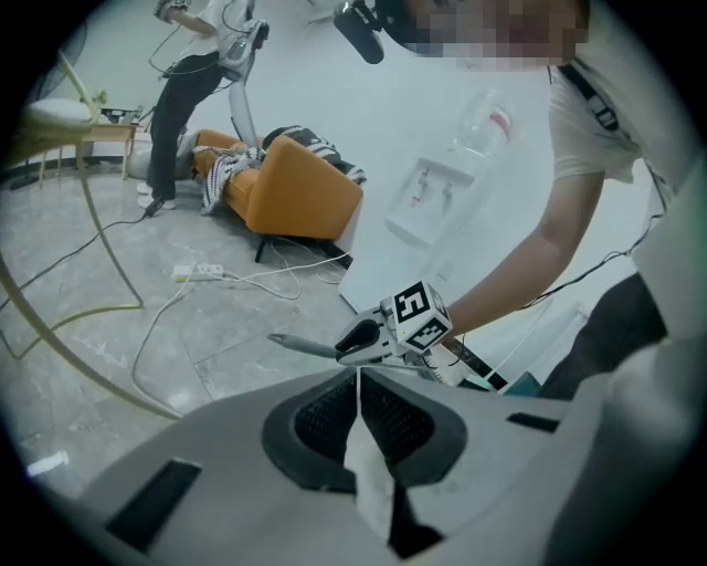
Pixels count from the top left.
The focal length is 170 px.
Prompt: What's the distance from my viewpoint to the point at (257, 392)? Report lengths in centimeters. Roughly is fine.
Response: 6 centimeters, roughly.

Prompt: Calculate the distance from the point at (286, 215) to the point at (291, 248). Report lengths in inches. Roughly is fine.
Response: Just about 14 inches.

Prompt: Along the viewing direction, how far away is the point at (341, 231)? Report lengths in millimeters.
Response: Close to 1159 millimeters.

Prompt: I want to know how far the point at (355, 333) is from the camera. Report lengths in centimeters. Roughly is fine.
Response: It's about 30 centimeters away.

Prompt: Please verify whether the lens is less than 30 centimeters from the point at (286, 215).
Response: No

